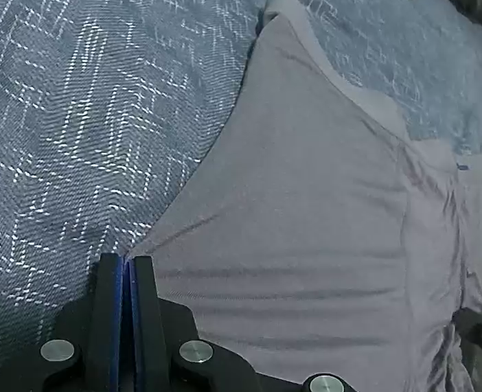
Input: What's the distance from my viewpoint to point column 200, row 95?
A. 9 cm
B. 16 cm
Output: B.
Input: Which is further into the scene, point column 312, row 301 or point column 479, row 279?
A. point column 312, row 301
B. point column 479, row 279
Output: B.
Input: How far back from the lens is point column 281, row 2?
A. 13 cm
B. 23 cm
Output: B.
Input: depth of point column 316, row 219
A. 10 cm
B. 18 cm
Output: B.
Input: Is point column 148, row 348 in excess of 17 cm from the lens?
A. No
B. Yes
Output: A.
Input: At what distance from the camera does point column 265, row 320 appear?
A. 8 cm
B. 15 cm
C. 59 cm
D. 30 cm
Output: B.
